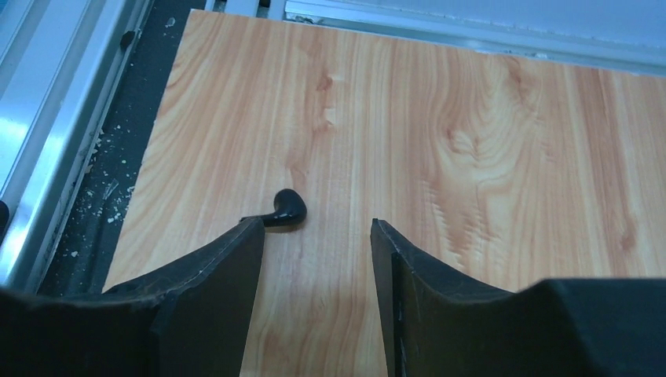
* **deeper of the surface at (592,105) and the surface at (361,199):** surface at (592,105)
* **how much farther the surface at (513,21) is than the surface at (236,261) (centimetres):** 16
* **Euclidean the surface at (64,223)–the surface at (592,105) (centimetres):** 31
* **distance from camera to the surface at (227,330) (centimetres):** 10
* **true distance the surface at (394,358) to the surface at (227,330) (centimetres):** 5
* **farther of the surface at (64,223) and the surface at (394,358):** surface at (64,223)
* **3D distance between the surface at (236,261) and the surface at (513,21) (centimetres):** 28
